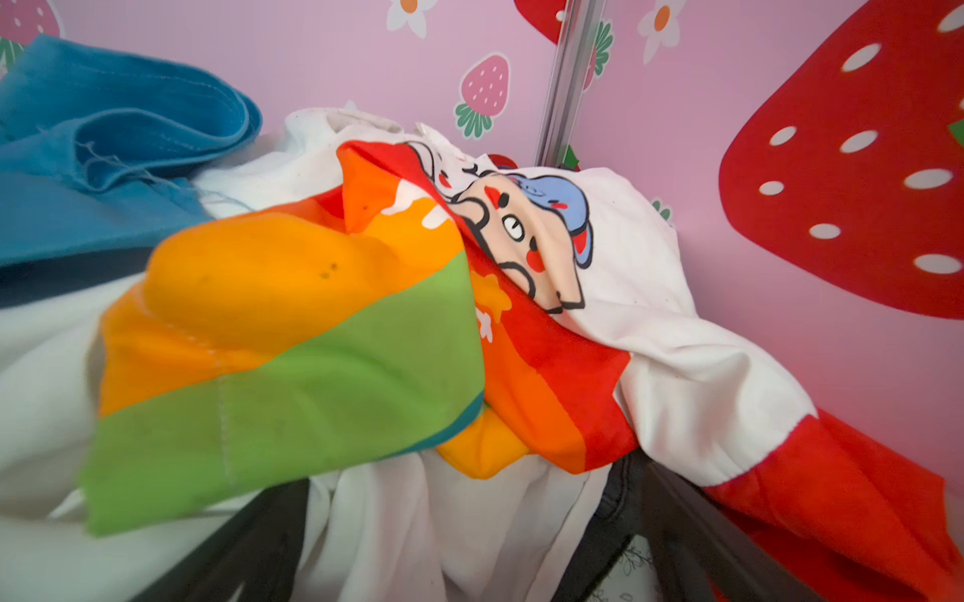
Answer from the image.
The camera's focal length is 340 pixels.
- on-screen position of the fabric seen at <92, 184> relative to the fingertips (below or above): above
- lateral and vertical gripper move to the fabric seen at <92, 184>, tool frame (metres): 0.135 left; 0.066 up
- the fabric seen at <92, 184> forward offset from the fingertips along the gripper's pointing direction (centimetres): 6.3
